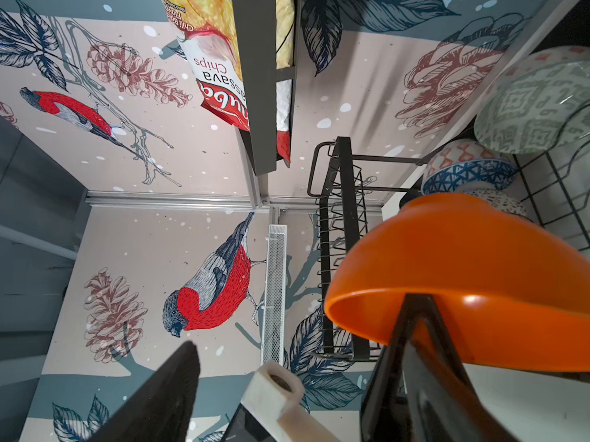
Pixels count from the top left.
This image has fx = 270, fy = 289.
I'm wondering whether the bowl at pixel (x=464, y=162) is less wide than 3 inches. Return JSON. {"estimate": true}
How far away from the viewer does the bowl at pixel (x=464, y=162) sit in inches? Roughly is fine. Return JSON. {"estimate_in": 13}
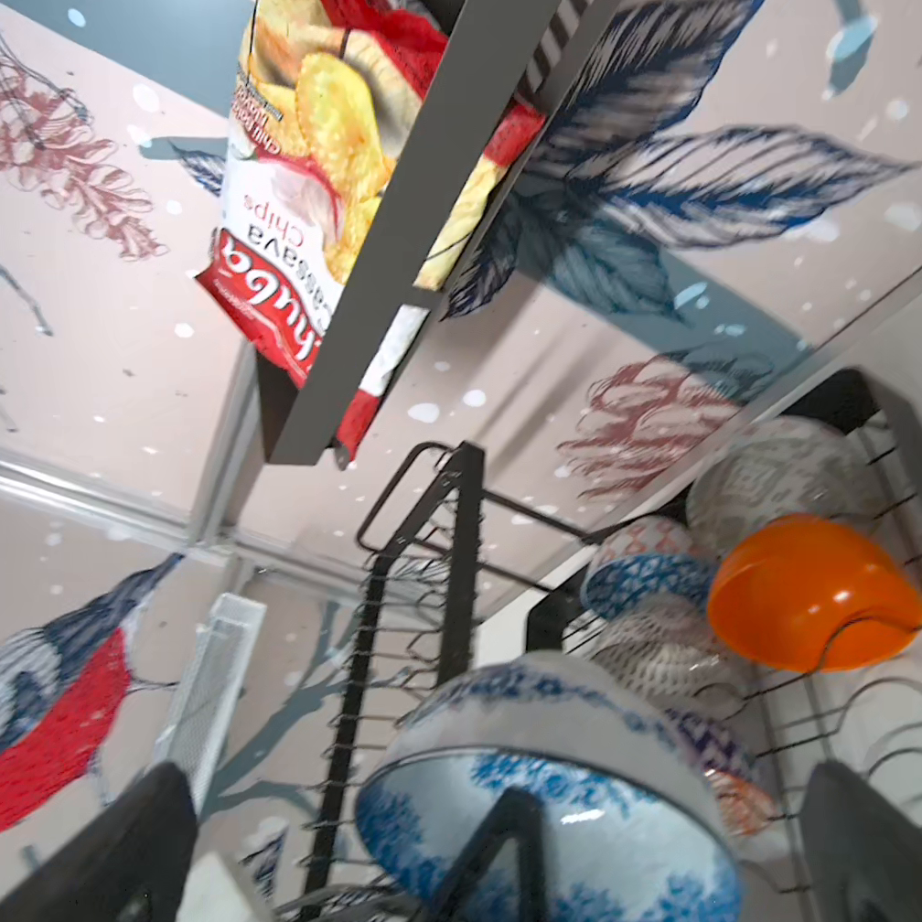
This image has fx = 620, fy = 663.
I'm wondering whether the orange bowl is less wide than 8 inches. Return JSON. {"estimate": true}
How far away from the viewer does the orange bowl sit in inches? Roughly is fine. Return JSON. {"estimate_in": 15}
